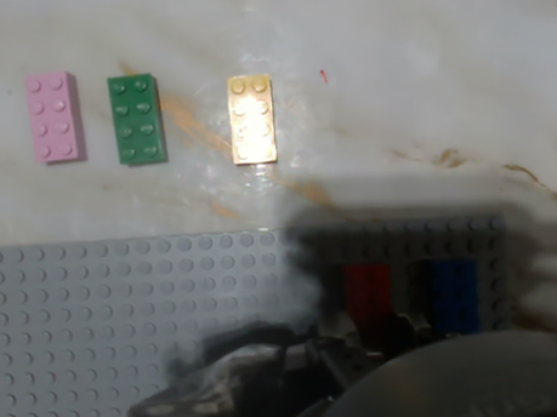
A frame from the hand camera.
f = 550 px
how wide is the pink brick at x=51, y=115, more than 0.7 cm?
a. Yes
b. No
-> a
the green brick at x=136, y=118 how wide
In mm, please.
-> 17 mm
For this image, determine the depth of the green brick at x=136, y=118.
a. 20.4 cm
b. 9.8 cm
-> a
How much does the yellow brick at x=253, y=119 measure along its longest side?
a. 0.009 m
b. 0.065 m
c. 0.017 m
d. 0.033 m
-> d
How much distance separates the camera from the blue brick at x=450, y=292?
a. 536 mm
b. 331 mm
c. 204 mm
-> c
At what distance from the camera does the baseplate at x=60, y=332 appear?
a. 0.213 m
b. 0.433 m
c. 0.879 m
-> a
